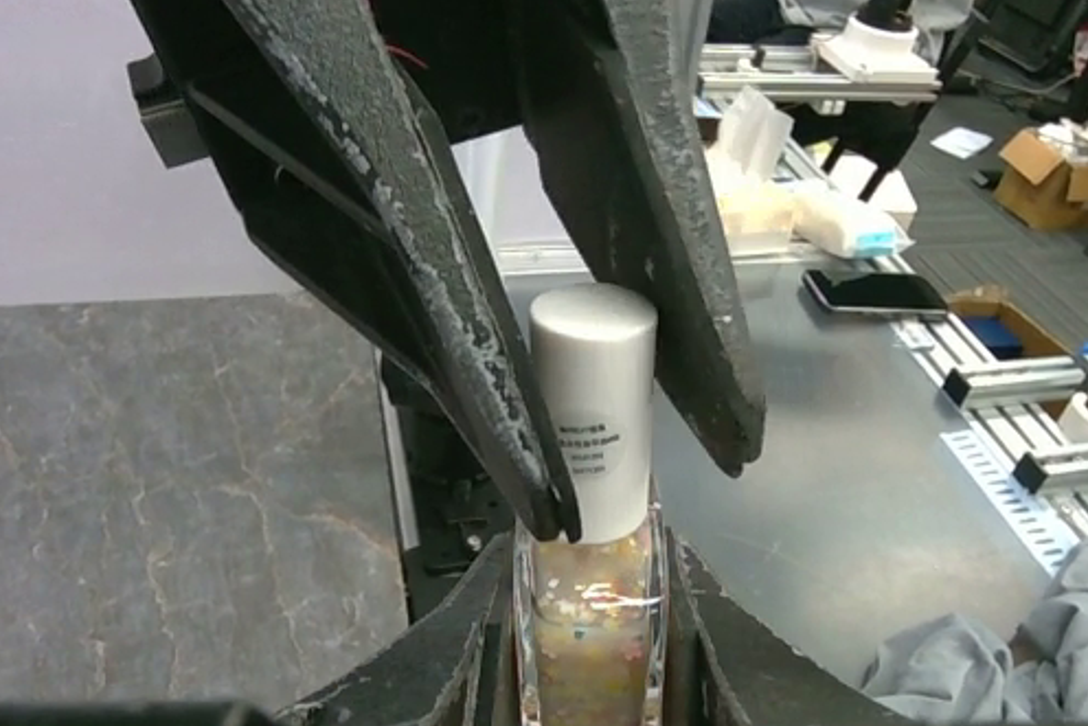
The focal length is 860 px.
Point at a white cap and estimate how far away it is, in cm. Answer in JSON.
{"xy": [588, 330], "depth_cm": 9.7}
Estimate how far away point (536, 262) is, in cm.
86.7
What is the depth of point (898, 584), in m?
0.623
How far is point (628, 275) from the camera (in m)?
0.109
